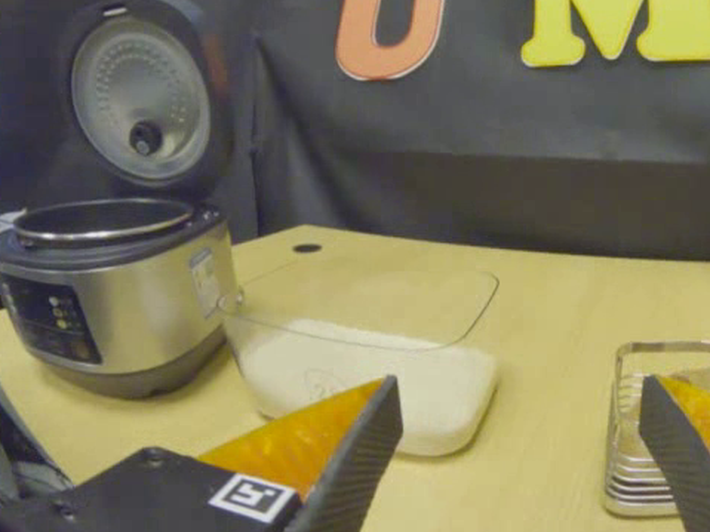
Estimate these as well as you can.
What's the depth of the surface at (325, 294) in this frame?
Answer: Roughly 71.0 centimeters.
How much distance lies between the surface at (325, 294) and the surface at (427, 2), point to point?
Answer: I get 68.9 centimeters.
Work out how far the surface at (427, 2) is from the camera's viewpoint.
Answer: Maybe 86.3 centimeters.
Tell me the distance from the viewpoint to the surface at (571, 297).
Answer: 59.4 centimeters or so.
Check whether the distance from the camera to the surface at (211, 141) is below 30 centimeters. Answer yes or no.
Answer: No
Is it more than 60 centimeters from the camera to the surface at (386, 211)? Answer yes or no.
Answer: Yes
